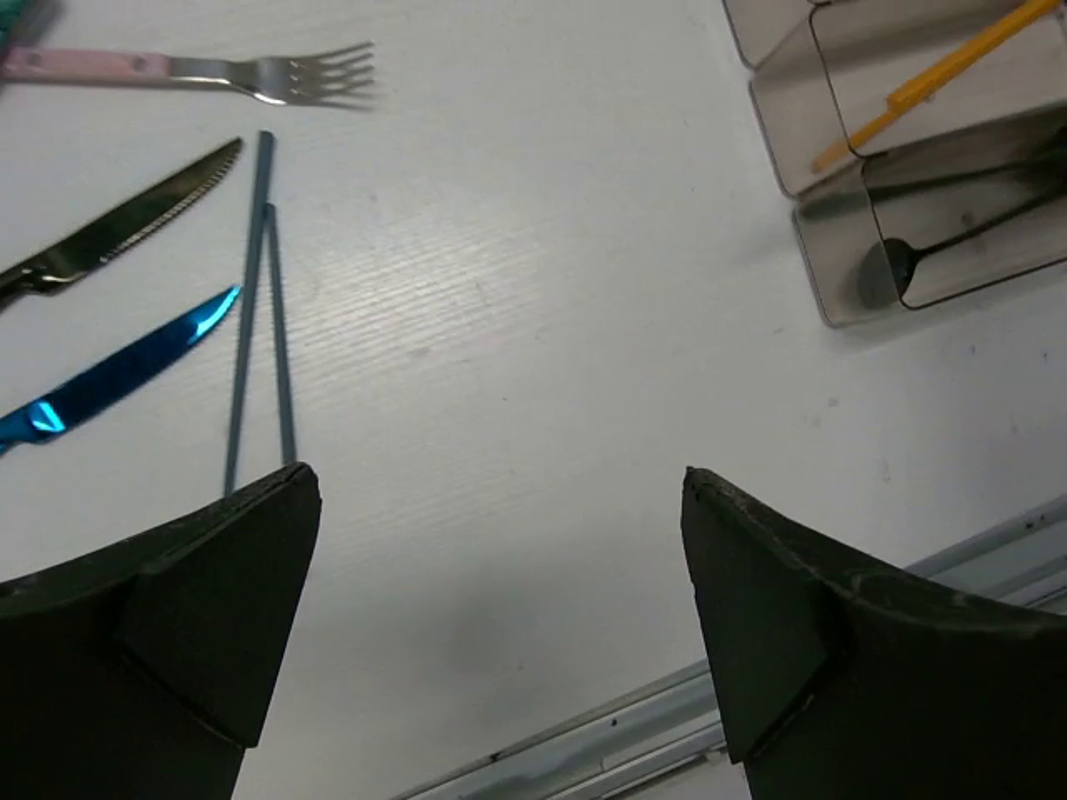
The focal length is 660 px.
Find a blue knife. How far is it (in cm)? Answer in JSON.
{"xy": [94, 390], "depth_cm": 31.0}
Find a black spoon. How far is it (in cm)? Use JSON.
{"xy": [909, 257], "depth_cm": 38.1}
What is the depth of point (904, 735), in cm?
6.4
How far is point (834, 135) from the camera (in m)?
0.33
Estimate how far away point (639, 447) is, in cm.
35.5
